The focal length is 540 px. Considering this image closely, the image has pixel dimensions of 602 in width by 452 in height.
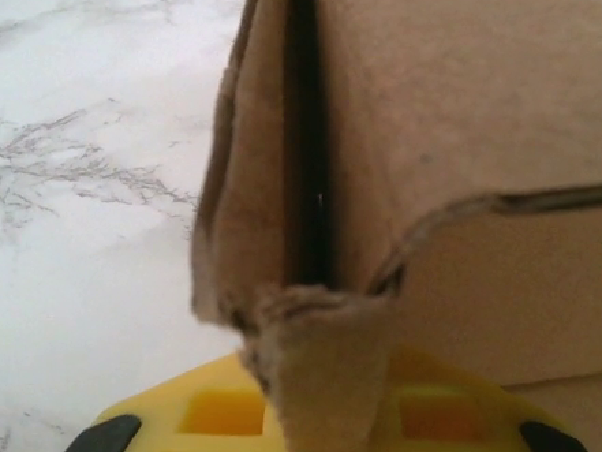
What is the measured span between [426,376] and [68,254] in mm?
200

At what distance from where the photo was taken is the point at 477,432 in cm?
6.3

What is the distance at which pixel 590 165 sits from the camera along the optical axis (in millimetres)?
38

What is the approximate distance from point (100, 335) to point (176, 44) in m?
0.174

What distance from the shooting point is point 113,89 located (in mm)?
291

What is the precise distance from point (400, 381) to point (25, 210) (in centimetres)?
22.9

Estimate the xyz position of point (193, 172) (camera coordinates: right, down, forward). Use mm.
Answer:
(-50, -25, 253)

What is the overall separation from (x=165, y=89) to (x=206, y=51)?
35 millimetres

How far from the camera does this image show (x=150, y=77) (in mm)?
293

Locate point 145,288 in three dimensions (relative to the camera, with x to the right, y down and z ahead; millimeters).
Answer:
(-63, 25, 223)

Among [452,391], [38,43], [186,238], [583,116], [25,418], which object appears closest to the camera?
[583,116]

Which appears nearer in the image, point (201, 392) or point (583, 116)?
point (583, 116)

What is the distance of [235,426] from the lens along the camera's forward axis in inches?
2.94

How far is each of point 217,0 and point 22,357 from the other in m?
0.227

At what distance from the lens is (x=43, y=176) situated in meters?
0.262

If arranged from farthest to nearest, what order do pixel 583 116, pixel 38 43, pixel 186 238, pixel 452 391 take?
pixel 38 43 > pixel 186 238 > pixel 452 391 > pixel 583 116

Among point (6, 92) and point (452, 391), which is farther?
point (6, 92)

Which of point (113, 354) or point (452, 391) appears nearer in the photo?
point (452, 391)

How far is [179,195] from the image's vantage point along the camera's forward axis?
0.246 meters

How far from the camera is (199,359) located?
204 mm

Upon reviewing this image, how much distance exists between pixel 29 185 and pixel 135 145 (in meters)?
0.053

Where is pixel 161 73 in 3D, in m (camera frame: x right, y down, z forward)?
(-0.077, -0.085, 0.294)

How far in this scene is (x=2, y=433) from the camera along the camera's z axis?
198 mm
